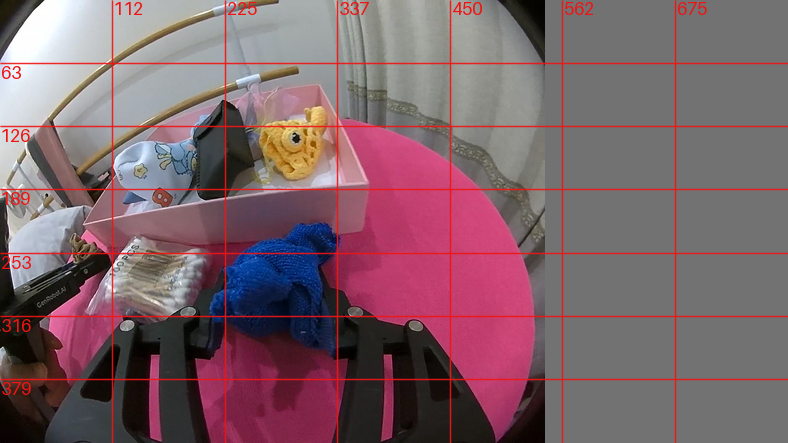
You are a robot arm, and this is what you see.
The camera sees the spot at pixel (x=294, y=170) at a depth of 190 millimetres.
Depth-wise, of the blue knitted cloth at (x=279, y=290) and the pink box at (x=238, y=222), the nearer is the blue knitted cloth.
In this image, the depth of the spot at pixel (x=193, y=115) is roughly 315 millimetres.
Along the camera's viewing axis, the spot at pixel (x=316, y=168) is 202 millimetres out.
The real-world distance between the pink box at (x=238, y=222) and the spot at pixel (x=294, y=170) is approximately 77 millimetres.
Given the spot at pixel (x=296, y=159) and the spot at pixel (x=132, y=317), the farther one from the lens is the spot at pixel (x=296, y=159).
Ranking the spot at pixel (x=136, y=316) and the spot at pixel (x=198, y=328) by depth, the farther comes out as the spot at pixel (x=136, y=316).
